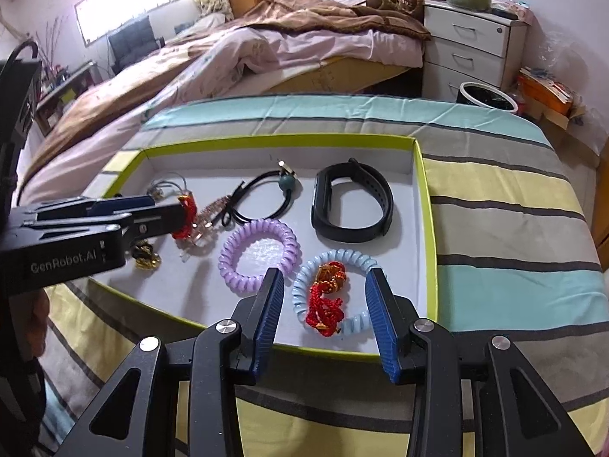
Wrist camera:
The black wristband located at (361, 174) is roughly 0.052m across.
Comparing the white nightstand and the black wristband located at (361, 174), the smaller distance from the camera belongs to the black wristband.
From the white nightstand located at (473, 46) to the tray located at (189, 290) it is 1.182m.
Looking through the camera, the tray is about 0.156m away.
